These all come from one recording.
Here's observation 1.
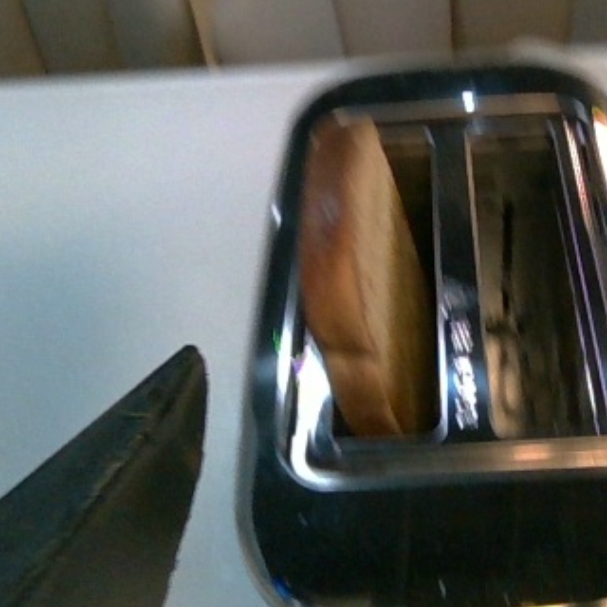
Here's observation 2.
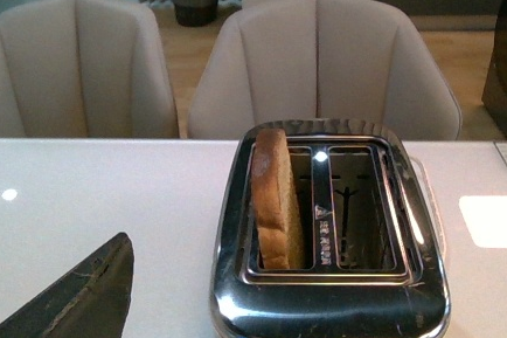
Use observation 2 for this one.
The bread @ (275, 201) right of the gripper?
no

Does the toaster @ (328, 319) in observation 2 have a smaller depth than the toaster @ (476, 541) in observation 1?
no

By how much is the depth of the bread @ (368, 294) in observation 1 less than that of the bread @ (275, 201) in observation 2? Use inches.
2.4

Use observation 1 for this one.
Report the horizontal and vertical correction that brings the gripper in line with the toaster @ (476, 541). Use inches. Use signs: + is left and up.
-0.3, -4.6

